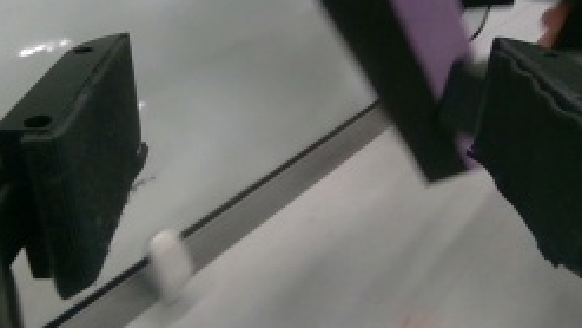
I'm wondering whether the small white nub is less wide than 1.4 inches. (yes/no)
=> yes
